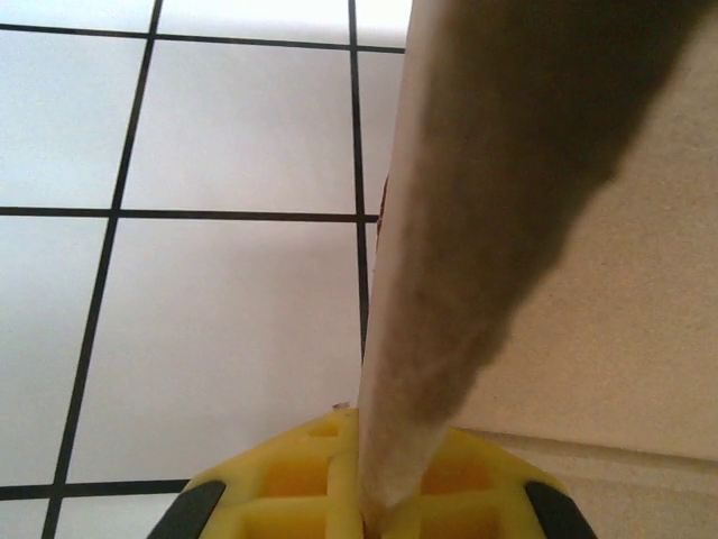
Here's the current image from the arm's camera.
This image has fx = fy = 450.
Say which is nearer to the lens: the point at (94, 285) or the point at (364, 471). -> The point at (364, 471) is nearer the lens.
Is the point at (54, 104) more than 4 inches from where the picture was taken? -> Yes
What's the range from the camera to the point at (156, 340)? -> Roughly 6.3 inches from the viewpoint.
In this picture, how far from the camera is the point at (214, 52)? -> 8.5 inches from the camera.
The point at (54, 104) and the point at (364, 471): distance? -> About 8.4 inches, straight-line.
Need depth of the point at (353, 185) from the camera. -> Looks like 7.6 inches.
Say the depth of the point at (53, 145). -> Depth: 7.4 inches.
